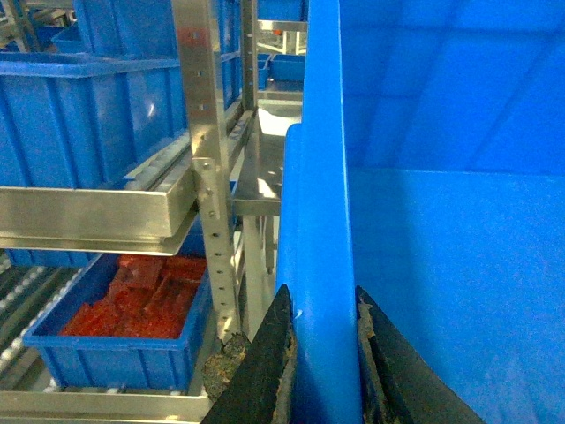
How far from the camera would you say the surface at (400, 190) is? It's roughly 12.0 inches from the lens.
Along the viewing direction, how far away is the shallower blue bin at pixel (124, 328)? About 35.3 inches.
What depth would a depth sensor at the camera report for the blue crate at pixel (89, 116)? It's about 17.9 inches away.
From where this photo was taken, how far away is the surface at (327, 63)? 5.3 inches.
